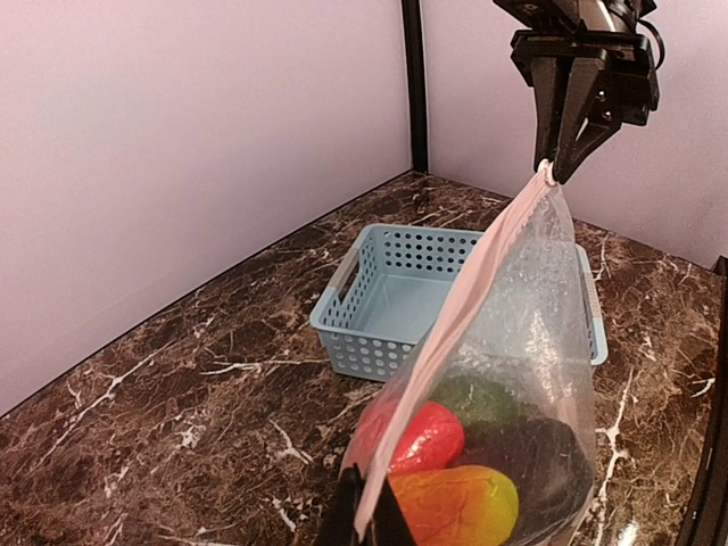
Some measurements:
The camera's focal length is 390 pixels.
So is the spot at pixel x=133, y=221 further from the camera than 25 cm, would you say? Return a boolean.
true
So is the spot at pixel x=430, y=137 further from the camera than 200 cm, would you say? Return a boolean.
false
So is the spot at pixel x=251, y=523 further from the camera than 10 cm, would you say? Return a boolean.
true
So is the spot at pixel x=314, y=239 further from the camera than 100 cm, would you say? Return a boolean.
false
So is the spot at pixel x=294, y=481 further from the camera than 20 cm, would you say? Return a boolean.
true
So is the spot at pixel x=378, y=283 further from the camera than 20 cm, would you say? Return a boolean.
true
